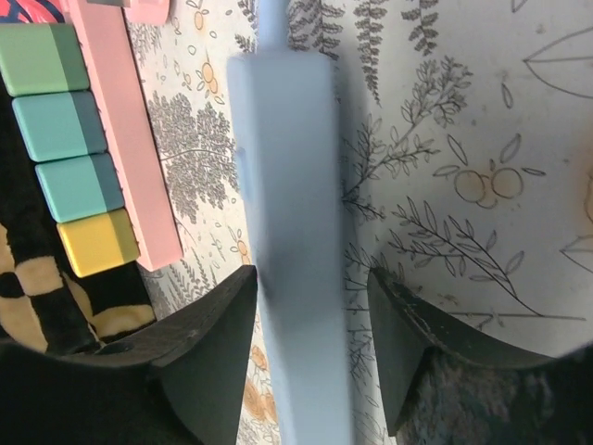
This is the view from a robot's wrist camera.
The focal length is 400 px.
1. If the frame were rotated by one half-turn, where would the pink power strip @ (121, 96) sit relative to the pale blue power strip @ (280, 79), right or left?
right
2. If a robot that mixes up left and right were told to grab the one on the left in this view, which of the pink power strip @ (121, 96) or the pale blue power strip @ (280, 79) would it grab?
the pale blue power strip
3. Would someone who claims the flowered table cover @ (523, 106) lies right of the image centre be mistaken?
no
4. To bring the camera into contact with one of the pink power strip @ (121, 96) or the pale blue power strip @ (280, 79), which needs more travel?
the pink power strip
